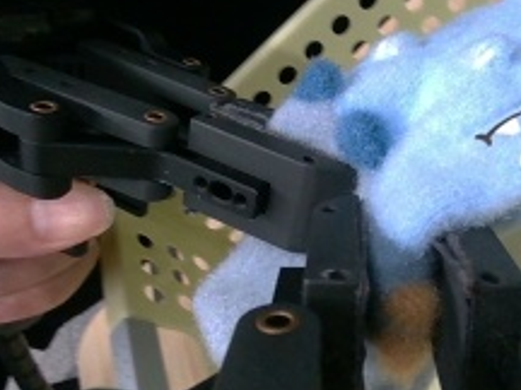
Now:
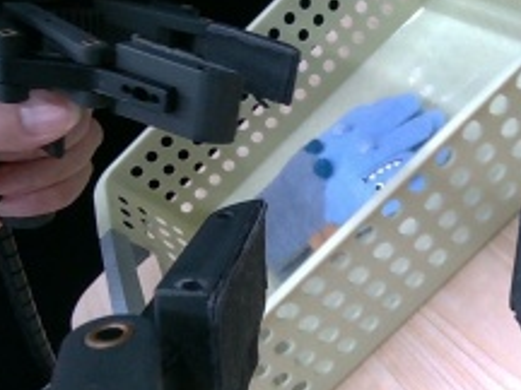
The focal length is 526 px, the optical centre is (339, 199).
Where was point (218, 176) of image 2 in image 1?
hidden
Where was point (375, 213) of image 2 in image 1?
moved
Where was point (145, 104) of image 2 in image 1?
moved
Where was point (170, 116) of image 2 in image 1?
moved
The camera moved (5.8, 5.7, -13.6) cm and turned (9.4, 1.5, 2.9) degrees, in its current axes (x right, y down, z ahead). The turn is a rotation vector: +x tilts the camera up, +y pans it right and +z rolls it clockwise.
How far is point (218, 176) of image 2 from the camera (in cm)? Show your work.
Match in image 1: hidden, so can't triangulate
Depth ≈ 39.5 cm
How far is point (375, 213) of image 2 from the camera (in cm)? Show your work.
Match in image 1: it moved, so can't triangulate
Depth ≈ 20.3 cm
